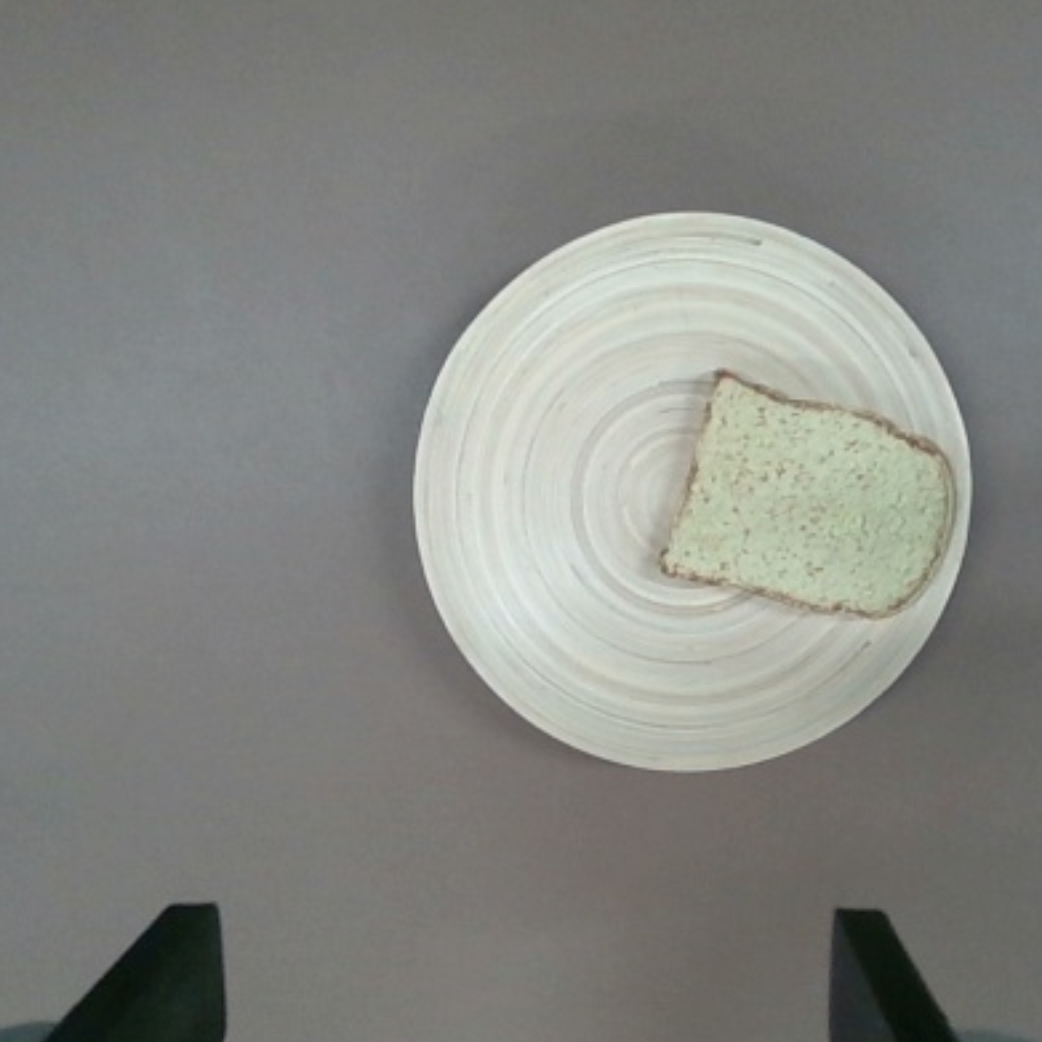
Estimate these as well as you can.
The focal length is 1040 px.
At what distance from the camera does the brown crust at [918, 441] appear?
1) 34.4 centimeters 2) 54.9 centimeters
2
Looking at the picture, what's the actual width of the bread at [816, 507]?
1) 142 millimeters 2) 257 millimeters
1
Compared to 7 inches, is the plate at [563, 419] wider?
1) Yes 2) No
1
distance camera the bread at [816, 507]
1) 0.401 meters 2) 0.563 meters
2
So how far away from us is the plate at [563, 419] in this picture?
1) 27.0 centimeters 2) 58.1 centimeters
2
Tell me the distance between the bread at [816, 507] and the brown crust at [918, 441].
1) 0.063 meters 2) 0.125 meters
1
